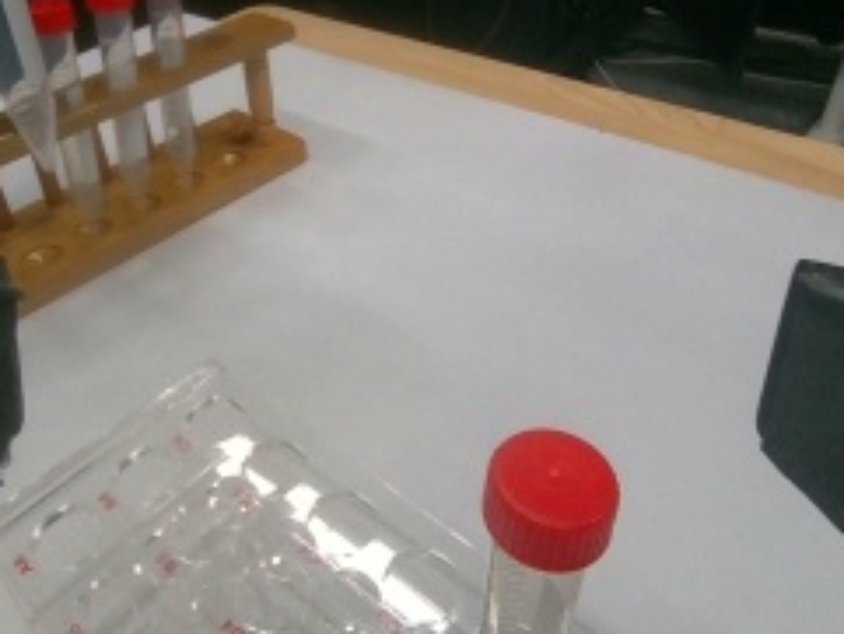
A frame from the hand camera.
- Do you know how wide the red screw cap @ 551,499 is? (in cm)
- 2 cm
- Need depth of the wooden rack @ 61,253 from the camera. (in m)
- 0.38 m
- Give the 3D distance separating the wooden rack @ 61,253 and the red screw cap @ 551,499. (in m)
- 0.31 m
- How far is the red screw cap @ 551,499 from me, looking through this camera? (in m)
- 0.12 m
